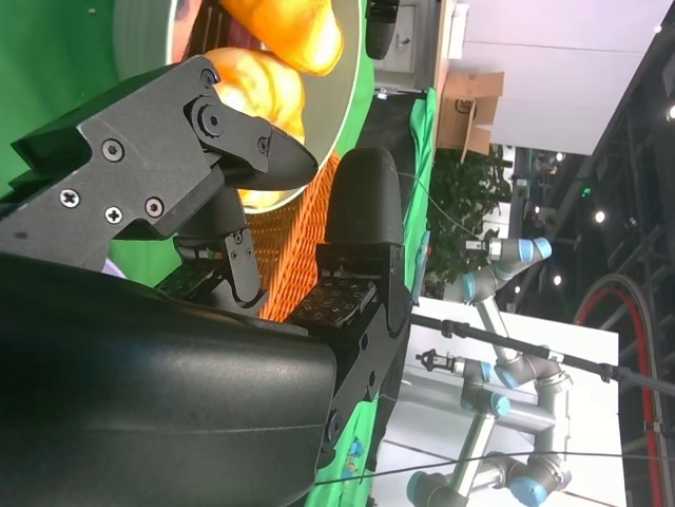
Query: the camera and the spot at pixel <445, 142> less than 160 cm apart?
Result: no
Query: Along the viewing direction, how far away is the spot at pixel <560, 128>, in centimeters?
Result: I'd estimate 281 cm.
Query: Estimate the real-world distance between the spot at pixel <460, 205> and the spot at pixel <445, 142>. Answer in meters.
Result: Approximately 2.50 m.
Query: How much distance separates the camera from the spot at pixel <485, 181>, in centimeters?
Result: The depth is 502 cm.
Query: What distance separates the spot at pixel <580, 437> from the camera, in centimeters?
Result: It's roughly 189 cm from the lens.
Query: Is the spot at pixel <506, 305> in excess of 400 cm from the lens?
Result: yes
